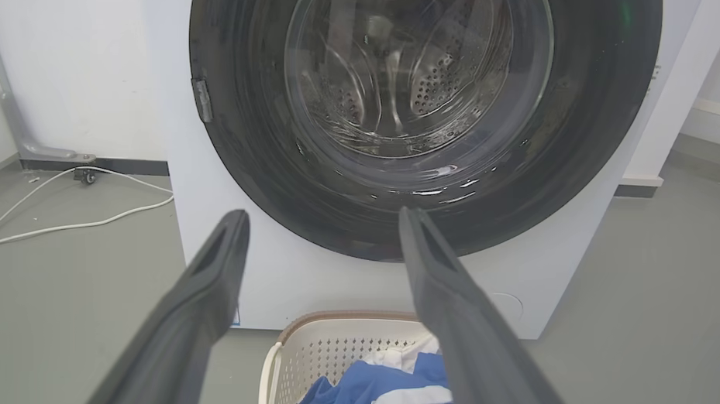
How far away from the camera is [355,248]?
514mm

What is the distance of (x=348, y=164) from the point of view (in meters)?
0.516

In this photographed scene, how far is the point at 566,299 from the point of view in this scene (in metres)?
0.825

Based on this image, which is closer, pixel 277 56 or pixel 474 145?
pixel 277 56

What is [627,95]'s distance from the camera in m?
0.415

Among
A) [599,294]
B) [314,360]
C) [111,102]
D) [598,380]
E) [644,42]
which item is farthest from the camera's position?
[111,102]

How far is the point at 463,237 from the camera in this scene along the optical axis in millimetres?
503

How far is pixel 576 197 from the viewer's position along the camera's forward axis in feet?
1.741

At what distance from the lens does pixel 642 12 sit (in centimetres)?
37.0

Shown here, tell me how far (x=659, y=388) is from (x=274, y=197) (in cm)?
73.1

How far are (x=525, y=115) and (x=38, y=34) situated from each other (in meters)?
1.161

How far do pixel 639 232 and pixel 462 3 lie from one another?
98.0cm

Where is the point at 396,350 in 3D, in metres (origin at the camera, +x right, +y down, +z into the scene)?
(0.053, 0.223, 0.571)

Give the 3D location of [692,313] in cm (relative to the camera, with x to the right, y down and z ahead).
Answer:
(70.9, 23.8, 81.9)

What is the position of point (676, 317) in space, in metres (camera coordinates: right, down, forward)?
(0.665, 0.244, 0.807)

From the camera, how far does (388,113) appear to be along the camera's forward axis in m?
0.506

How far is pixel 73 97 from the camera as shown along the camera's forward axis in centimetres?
99.3

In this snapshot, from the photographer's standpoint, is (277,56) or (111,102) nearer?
(277,56)

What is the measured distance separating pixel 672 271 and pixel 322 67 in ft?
3.257

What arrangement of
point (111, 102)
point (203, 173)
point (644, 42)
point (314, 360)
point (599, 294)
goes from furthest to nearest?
point (111, 102), point (599, 294), point (314, 360), point (203, 173), point (644, 42)

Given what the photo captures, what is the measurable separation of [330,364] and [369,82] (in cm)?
41.8

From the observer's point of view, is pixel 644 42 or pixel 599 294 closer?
pixel 644 42

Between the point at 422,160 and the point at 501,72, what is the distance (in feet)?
0.489
